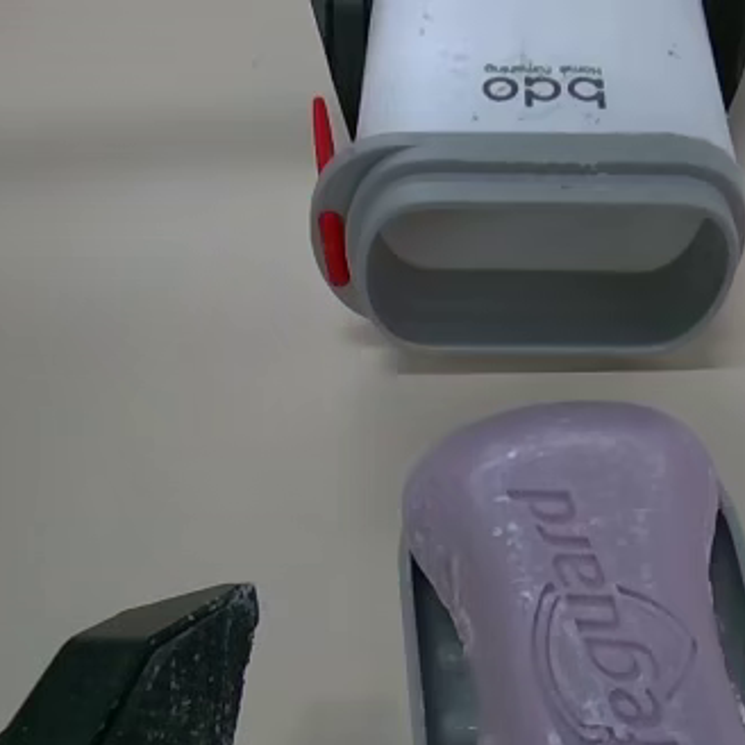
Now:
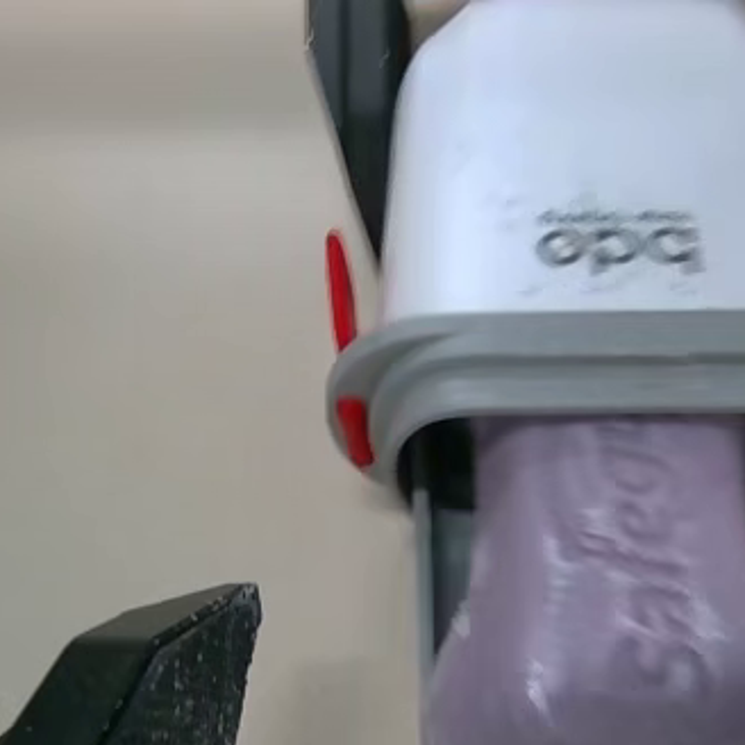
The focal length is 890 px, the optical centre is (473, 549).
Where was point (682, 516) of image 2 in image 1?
moved
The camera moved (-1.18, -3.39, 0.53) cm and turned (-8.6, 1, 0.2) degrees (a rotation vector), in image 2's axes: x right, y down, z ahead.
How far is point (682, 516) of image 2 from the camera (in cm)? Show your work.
Same point in image 1: it moved, so can't triangulate
Depth ≈ 9.5 cm
